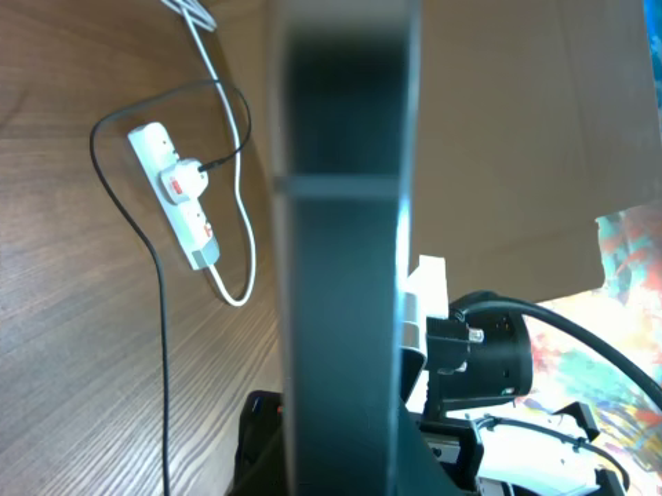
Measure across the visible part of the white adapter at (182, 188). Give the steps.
Physical size ≈ 20.6 cm
Edge pixels: (150, 123), (217, 259)
Apparent size = sqrt((217 - 150)^2 + (259 - 123)^2) = 152 px
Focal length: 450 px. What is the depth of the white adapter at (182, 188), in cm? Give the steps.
Depth = focal length * physical size / apparent size = 450 * 20.6 / 152 = 61.0 cm
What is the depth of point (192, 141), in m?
0.70
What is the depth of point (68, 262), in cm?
42.6
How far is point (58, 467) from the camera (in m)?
0.37
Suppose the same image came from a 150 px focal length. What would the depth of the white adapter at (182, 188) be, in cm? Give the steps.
Depth = focal length * physical size / apparent size = 150 * 20.6 / 152 = 20.3 cm
